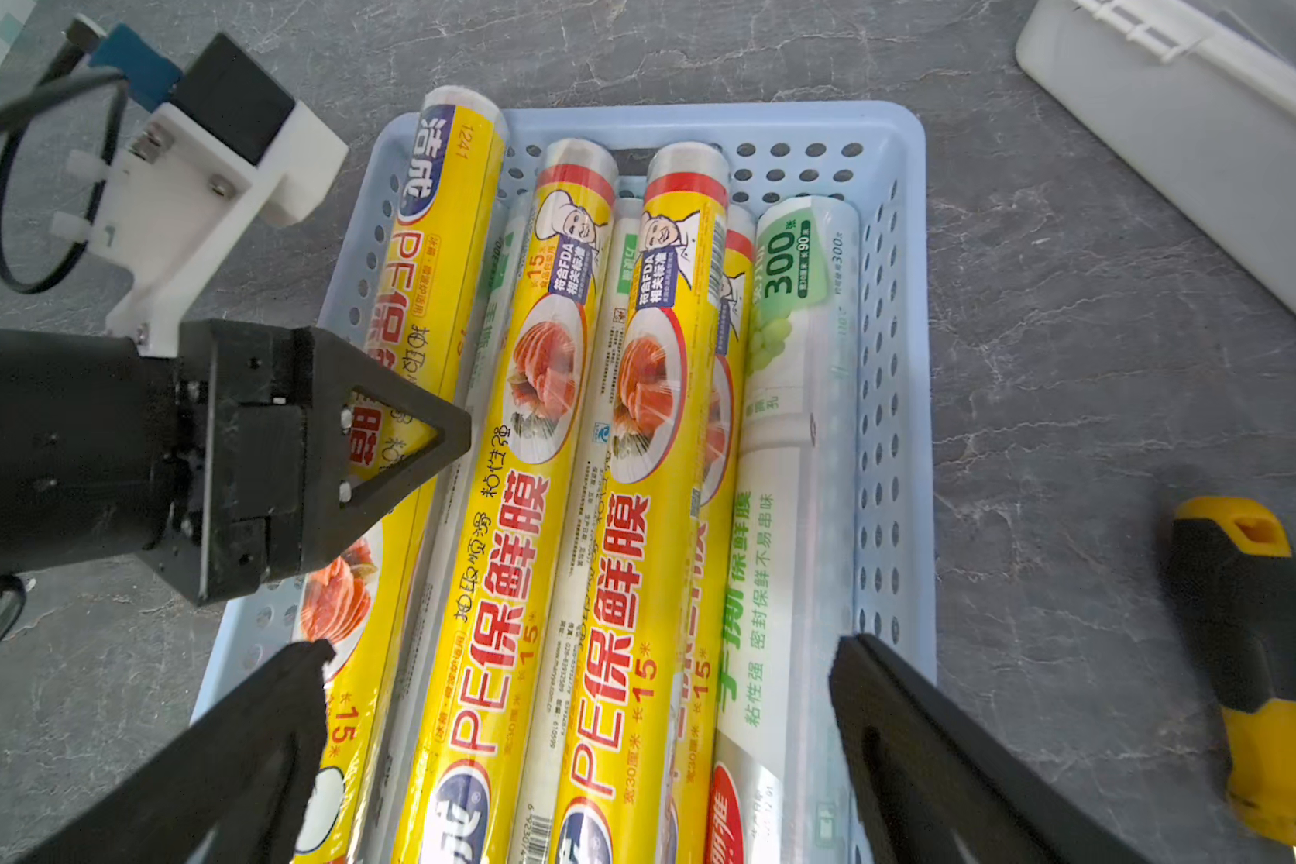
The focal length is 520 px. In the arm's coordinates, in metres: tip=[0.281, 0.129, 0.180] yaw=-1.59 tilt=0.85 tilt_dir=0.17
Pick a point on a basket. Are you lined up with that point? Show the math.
Basket: pixel (826, 149)
Going straight down, the gripper lands at: (635, 643)
Error right in the picture: about 0.093 m
Error up in the picture: about 0.191 m
Picture right, in the arm's axes = (cos(yaw), sin(yaw)) = (cos(-1.59), sin(-1.59)) = (-0.019, -1.000)
Picture up, in the arm's axes = (-sin(yaw), cos(yaw)) = (1.000, -0.019)
Move = error right * picture right + error up * picture up = 0.093 * (-0.019, -1.000) + 0.191 * (1.000, -0.019) = (0.189, -0.097) m
Goal = tip + move = (0.281, 0.129) + (0.189, -0.097) = (0.470, 0.032) m
Length of the move = sqrt(0.189^2 + (-0.097)^2) = 0.212 m
Lined up (within 0.02 m)? 0.212 >= 0.02, so no
